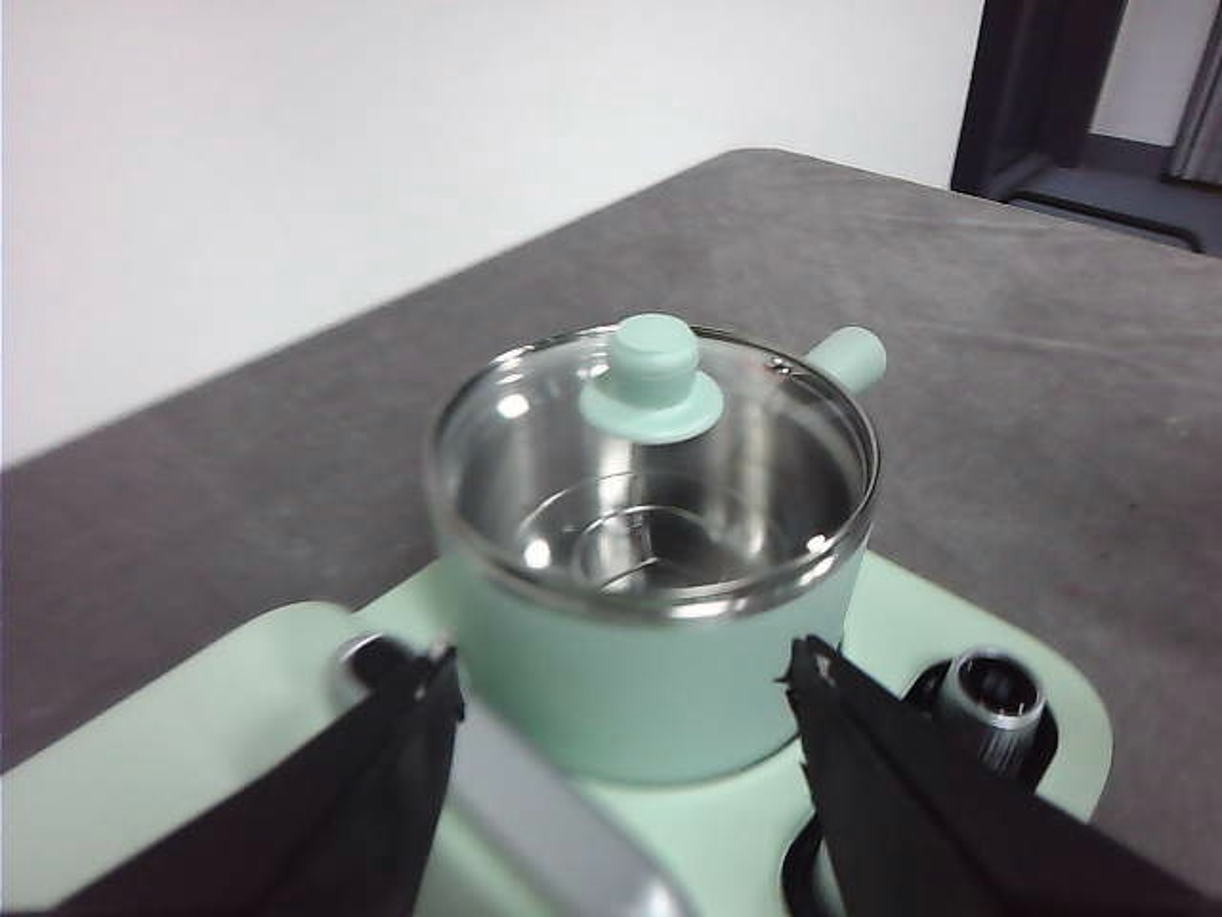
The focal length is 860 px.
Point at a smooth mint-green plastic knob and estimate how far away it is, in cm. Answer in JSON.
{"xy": [652, 400], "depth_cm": 28.5}
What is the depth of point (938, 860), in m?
0.075
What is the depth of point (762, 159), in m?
0.952
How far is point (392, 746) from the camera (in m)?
0.095
